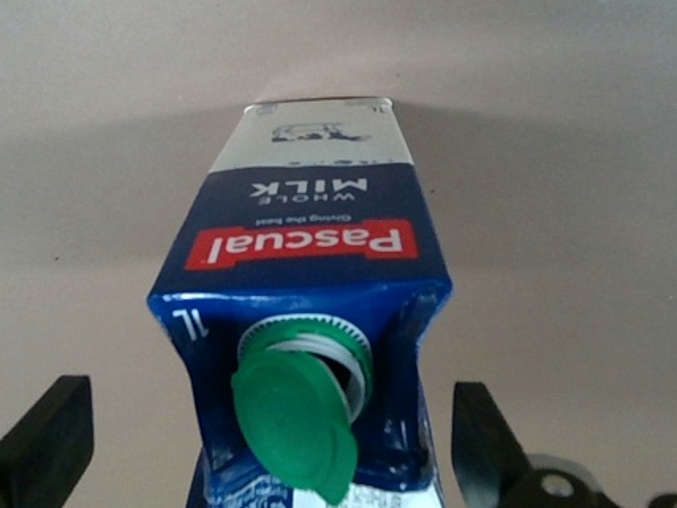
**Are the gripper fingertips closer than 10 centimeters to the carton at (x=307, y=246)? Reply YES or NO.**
YES.

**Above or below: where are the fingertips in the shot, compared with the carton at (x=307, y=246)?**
Below.

